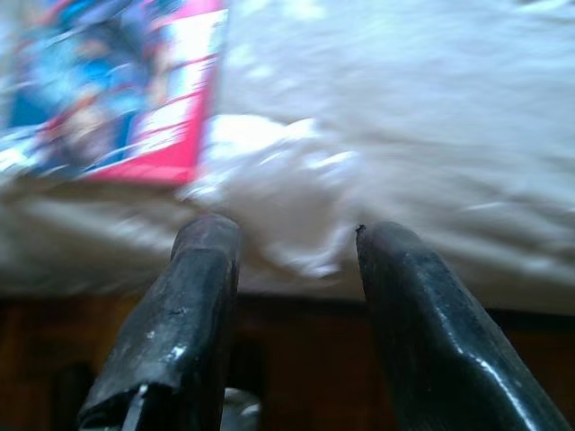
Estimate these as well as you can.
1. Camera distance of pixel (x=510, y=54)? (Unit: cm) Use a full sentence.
The z-distance from the camera to pixel (x=510, y=54) is 32.1 centimetres.
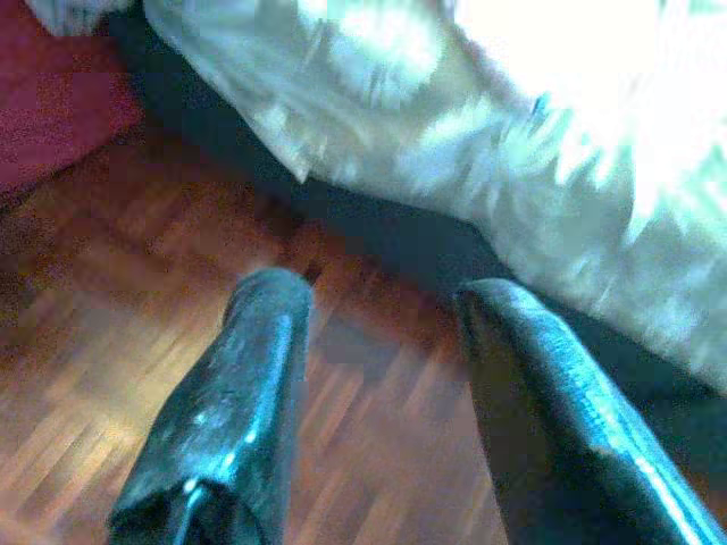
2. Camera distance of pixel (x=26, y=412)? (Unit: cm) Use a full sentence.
The z-distance from the camera to pixel (x=26, y=412) is 63.1 centimetres.
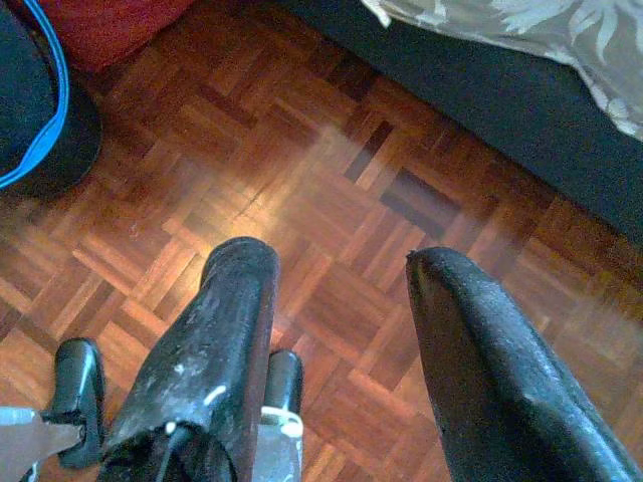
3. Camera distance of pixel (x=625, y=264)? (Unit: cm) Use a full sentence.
The z-distance from the camera to pixel (x=625, y=264) is 70.7 centimetres.
